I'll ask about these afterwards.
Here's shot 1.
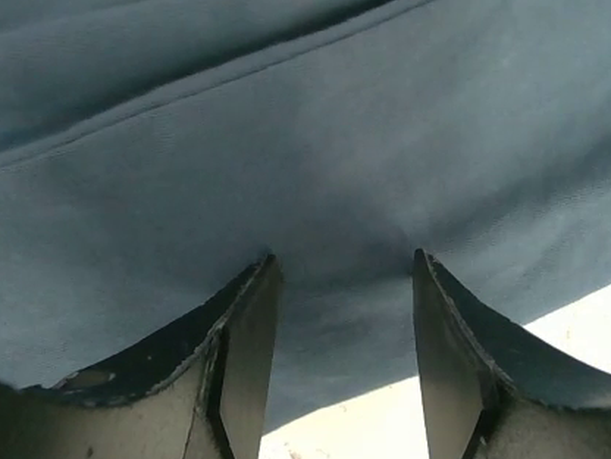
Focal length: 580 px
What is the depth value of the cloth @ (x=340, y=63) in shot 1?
The distance from the camera to the cloth @ (x=340, y=63) in shot 1 comes out to 130 mm.
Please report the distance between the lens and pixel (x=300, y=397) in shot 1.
Pixel (x=300, y=397) in shot 1 appears at a camera distance of 171 mm.
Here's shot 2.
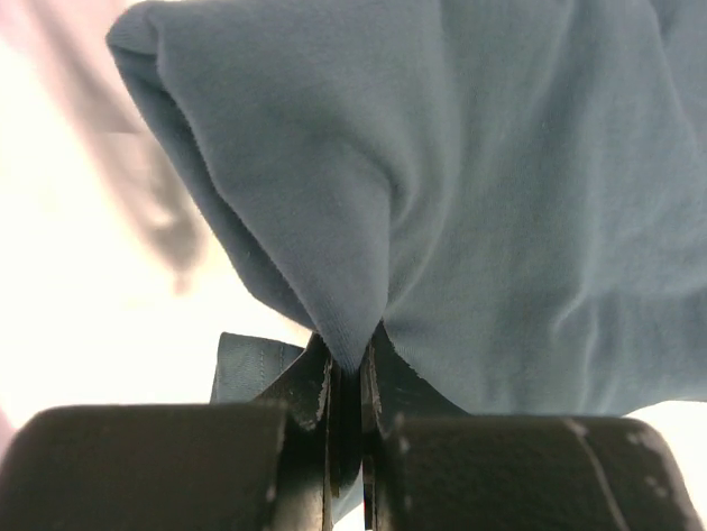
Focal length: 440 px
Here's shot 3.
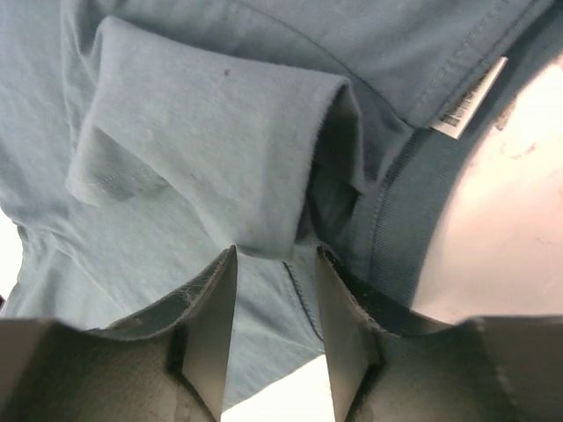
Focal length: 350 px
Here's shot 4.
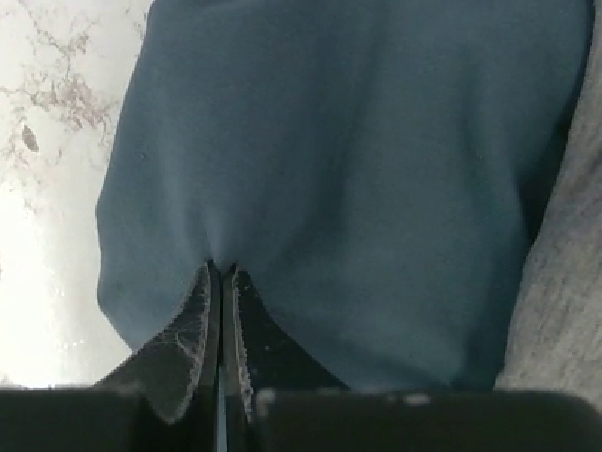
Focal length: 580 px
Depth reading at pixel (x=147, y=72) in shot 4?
The range from the camera to pixel (x=147, y=72) in shot 4 is 142 mm.
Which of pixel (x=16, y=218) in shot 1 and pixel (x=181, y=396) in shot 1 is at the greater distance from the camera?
Seen from the camera, of pixel (x=16, y=218) in shot 1 and pixel (x=181, y=396) in shot 1 the further one is pixel (x=16, y=218) in shot 1.
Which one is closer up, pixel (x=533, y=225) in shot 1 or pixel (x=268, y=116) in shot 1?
Looking at pixel (x=533, y=225) in shot 1 and pixel (x=268, y=116) in shot 1, what sits nearer the lens is pixel (x=268, y=116) in shot 1.
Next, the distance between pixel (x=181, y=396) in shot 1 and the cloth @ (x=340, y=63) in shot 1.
Going straight from pixel (x=181, y=396) in shot 1 to the cloth @ (x=340, y=63) in shot 1 covers 86 mm.
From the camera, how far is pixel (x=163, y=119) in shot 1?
Pixel (x=163, y=119) in shot 1 appears at a camera distance of 130 mm.
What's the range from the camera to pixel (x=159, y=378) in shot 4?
The depth of pixel (x=159, y=378) in shot 4 is 80 mm.
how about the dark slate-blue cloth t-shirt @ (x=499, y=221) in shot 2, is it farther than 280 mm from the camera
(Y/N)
N
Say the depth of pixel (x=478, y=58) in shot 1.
Pixel (x=478, y=58) in shot 1 is at a depth of 136 mm.
